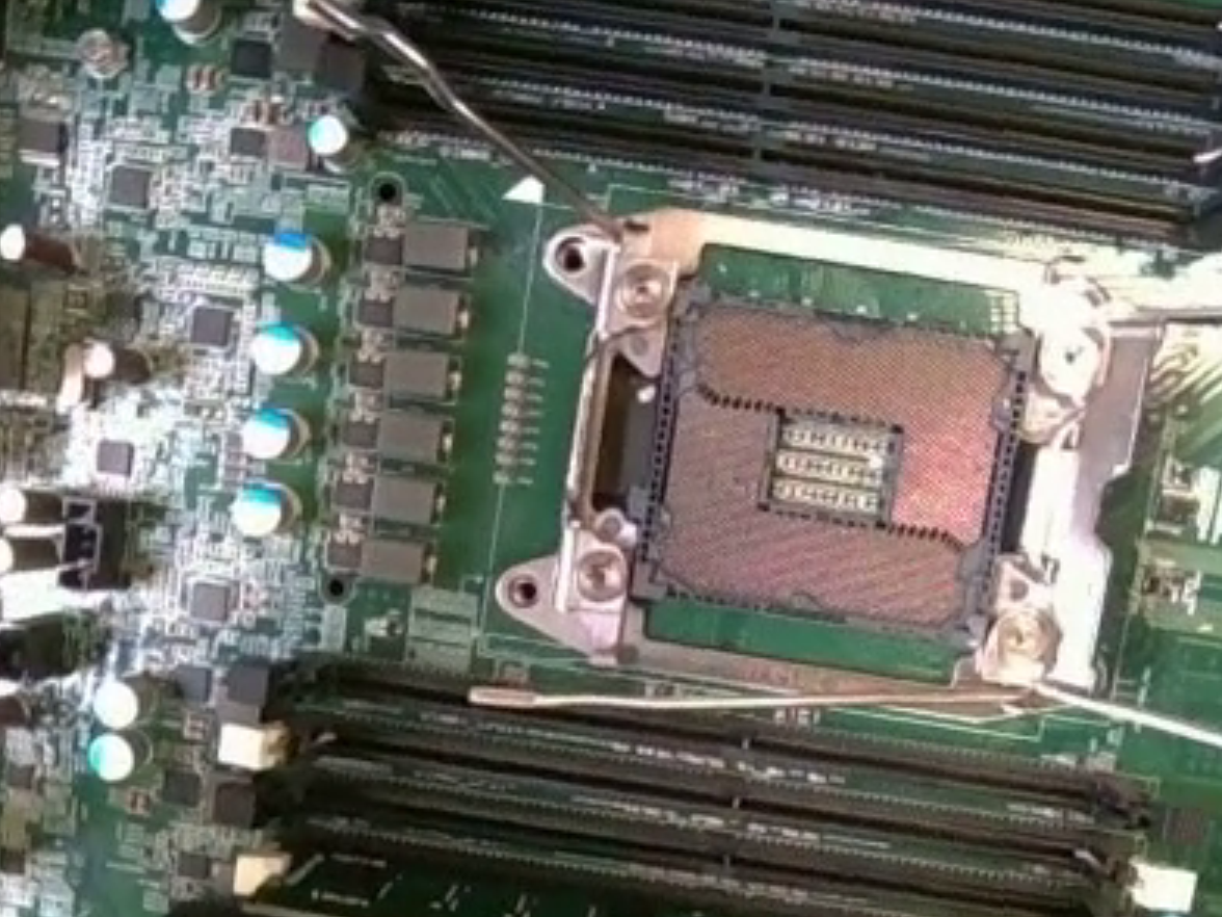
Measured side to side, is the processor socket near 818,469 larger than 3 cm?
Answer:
yep
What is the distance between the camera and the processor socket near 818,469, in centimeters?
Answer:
20.4 cm
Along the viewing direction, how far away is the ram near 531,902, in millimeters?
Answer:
199 mm
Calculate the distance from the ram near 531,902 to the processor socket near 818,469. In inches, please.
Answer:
3.4 in
